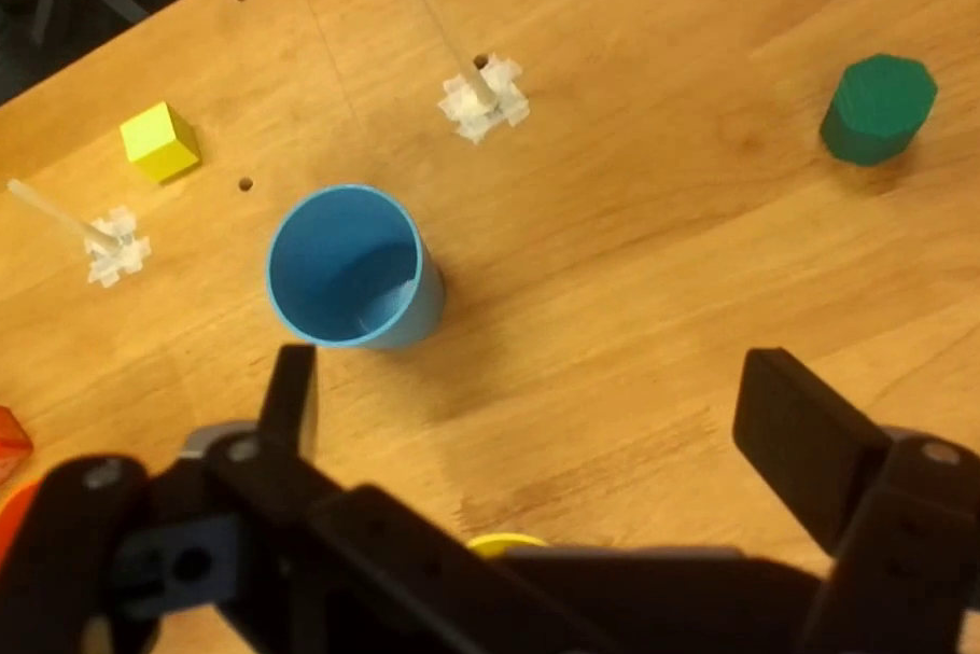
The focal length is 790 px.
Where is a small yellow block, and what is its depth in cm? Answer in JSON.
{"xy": [161, 140], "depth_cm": 48.1}
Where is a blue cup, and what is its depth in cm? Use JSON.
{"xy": [357, 291], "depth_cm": 44.1}
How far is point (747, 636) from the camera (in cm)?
8.3
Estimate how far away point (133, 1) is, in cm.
139.8
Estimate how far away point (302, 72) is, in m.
0.493
